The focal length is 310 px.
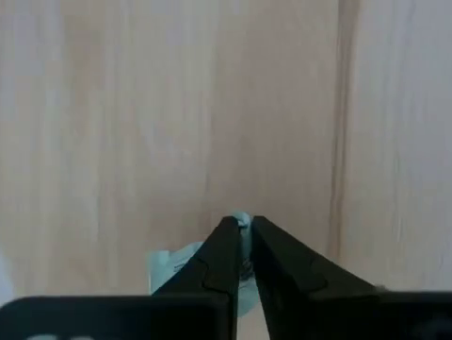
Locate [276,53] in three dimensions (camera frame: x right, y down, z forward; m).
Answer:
(0.019, -0.045, 0.119)

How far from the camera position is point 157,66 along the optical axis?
0.398 feet

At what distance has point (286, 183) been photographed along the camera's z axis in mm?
119

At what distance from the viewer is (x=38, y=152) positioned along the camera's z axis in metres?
0.12

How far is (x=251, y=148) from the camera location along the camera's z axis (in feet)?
0.39

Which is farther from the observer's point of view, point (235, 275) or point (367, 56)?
point (367, 56)

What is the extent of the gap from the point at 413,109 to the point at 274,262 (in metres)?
0.08

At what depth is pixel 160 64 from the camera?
12.1 centimetres

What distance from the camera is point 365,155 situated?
0.12 m

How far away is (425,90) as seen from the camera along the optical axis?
0.12m

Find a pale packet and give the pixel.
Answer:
(241, 224)

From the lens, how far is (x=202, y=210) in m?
0.12

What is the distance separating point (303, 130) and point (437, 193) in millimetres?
55

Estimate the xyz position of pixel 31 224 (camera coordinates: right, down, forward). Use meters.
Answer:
(-0.082, 0.023, 0.124)

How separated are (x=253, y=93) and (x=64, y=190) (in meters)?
0.09

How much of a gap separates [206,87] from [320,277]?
0.273 ft

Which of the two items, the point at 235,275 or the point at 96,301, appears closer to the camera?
the point at 96,301

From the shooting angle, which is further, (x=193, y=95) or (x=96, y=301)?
(x=193, y=95)
